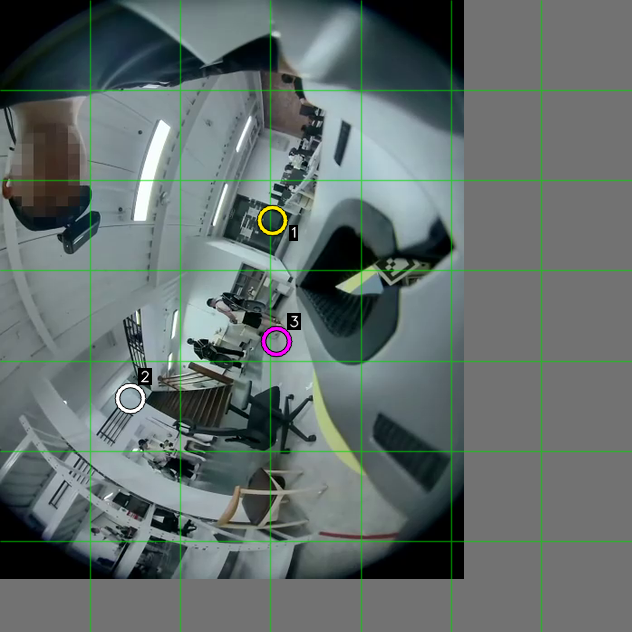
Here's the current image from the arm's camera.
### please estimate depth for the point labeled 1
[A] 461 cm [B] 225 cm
A

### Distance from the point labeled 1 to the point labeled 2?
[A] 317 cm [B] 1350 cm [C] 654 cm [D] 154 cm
C

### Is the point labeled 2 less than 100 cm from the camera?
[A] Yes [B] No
B

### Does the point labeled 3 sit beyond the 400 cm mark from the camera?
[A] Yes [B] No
B

